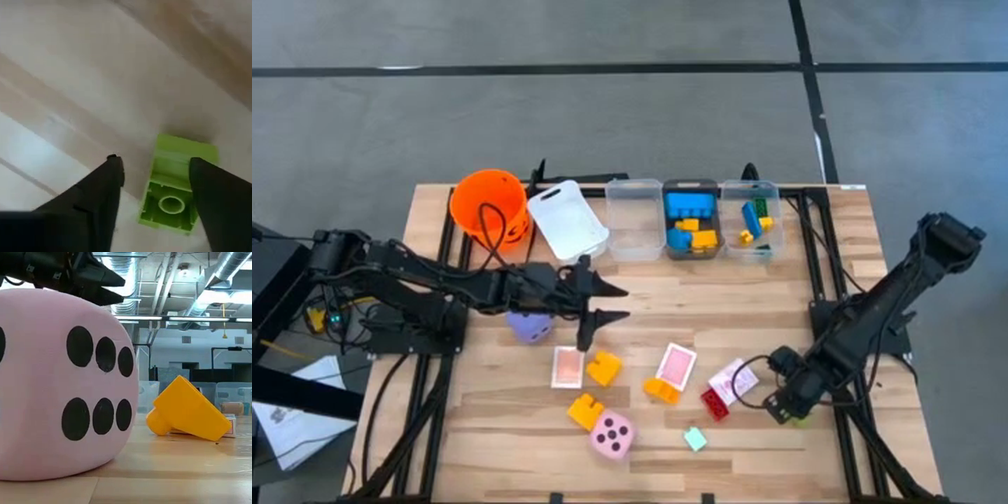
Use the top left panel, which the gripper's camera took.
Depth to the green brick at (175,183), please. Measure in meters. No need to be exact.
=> 0.11m
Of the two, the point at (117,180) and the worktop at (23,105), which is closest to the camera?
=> the point at (117,180)
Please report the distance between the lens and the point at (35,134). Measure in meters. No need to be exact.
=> 0.14m
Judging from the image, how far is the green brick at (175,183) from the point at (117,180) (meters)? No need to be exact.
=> 0.04m
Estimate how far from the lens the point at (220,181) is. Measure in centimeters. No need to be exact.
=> 8cm
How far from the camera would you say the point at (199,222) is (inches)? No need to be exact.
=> 6in
